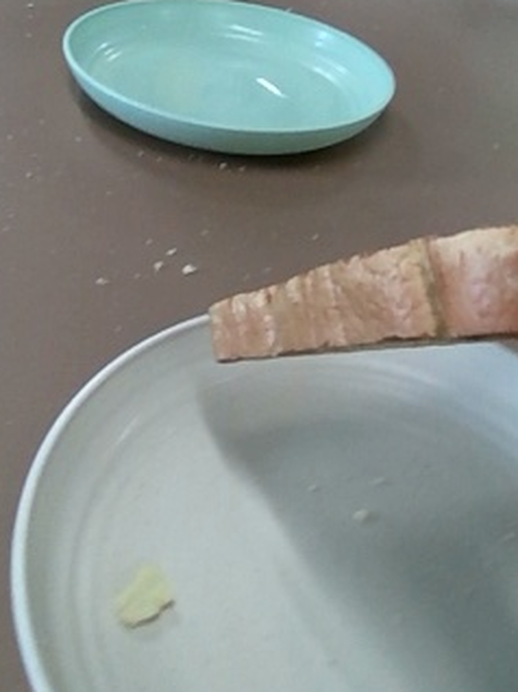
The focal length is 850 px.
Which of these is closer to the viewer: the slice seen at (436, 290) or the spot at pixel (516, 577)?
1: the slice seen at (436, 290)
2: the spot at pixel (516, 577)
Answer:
1
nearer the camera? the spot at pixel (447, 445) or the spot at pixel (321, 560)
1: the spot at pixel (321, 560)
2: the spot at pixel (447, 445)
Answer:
1
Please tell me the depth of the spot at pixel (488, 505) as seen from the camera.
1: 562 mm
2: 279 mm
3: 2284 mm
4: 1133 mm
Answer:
2
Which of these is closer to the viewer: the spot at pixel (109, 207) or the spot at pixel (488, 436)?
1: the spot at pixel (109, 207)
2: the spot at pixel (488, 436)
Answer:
2
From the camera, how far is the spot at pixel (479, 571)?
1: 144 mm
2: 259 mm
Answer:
2
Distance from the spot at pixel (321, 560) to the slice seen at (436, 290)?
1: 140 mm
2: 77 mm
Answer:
1
